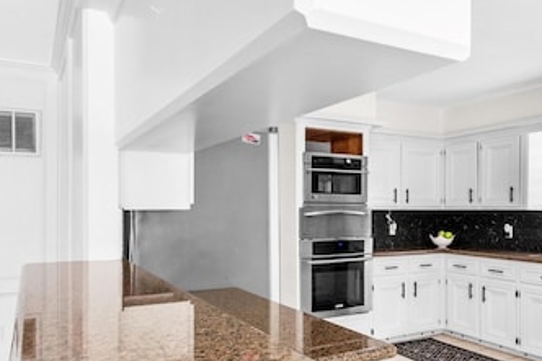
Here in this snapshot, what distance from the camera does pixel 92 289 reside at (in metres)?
1.17

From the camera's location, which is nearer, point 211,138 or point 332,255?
point 211,138

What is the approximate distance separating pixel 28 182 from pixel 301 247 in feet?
7.10

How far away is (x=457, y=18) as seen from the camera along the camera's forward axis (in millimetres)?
768

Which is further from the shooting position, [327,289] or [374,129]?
[374,129]

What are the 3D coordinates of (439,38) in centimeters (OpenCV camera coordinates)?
(25, -21, 74)

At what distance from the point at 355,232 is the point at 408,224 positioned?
174 cm

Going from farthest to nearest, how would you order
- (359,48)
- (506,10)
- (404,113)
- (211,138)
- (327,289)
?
(404,113) > (327,289) > (506,10) > (211,138) > (359,48)

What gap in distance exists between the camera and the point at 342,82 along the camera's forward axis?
90cm

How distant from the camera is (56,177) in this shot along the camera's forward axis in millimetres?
3982

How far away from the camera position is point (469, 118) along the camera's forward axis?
5.29 metres

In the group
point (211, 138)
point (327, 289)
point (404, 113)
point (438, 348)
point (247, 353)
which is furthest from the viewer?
point (404, 113)

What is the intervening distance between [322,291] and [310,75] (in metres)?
3.10

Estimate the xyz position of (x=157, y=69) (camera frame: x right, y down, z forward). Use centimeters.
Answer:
(-30, -29, 136)

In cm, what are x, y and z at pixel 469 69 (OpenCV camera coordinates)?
(169, -93, 414)

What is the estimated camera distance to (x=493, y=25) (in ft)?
10.6

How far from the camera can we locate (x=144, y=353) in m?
0.57

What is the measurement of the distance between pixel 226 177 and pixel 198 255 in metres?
0.44

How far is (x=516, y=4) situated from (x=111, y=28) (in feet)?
7.44

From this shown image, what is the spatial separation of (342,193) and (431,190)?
1.81 metres

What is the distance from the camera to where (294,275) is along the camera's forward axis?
340cm

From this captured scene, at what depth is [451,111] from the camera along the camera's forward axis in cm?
554

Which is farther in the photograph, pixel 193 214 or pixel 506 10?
pixel 506 10
